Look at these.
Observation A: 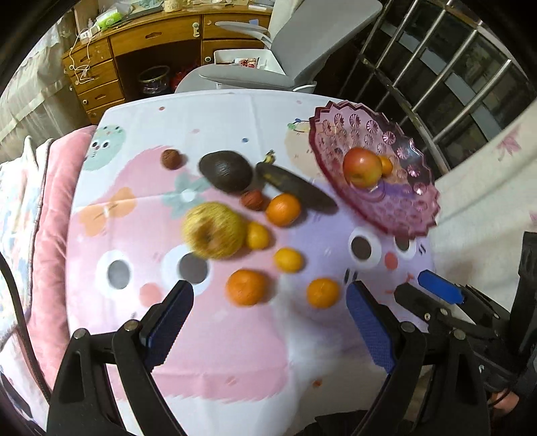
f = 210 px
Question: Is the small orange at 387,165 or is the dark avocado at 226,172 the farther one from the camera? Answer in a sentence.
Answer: Checking the small orange at 387,165 against the dark avocado at 226,172, the farther from the camera turns out to be the small orange.

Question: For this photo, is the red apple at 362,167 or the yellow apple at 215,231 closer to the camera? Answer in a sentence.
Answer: In this photo, of the red apple at 362,167 and the yellow apple at 215,231, the one closer to the camera is the yellow apple.

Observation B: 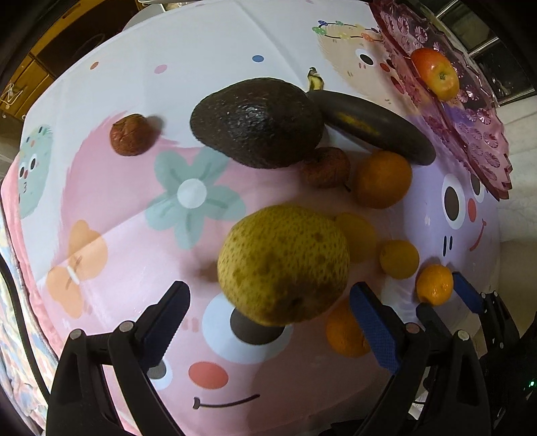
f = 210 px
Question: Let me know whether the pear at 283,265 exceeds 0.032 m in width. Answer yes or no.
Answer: yes

